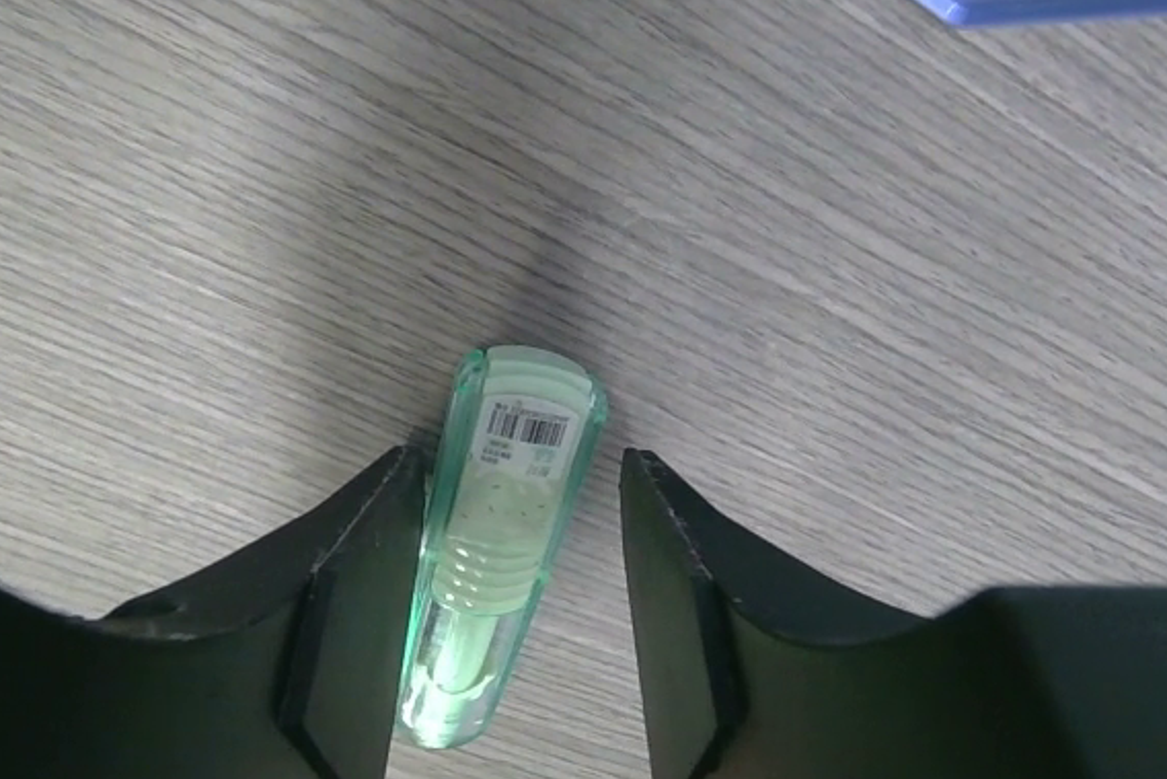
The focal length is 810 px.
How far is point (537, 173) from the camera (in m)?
0.138
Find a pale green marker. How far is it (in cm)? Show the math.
Location: (524, 416)
Endpoints: (423, 533), (549, 564)
Size in pixels = sqrt((549 - 423)**2 + (564 - 533)**2) = 130 px
Physical size ~ 2.3 cm
Distance = focal length * physical size / size in pixels = 810 * 2.3 / 130 = 14.3 cm
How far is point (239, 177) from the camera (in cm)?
13.2
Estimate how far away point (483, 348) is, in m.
0.147
